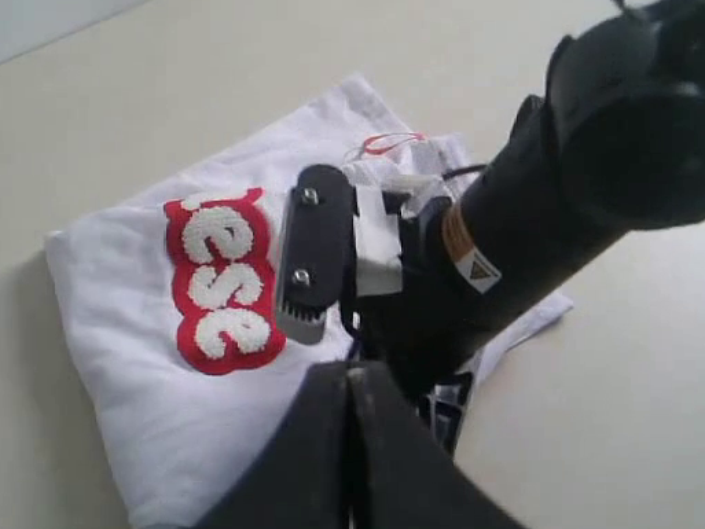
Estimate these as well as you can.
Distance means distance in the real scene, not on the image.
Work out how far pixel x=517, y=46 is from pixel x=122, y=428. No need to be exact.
approx. 48 centimetres

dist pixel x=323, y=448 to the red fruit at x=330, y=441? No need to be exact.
I don't see a red fruit.

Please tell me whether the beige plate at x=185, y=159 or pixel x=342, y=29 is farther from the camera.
There isn't a beige plate in this view.

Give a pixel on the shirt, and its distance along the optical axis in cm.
x=165, y=414, 39 centimetres

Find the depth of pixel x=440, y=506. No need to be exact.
approx. 7 centimetres

